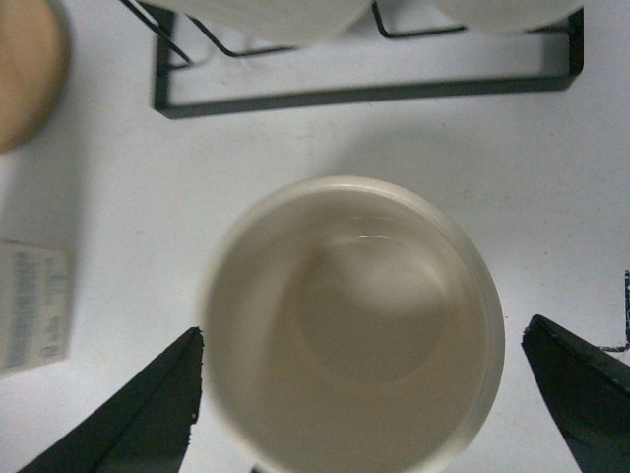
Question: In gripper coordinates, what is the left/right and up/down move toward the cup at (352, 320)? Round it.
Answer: 1 centimetre right; 6 centimetres down

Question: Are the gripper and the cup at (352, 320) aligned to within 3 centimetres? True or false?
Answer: False

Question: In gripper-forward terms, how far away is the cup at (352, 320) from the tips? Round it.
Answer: Around 7 centimetres

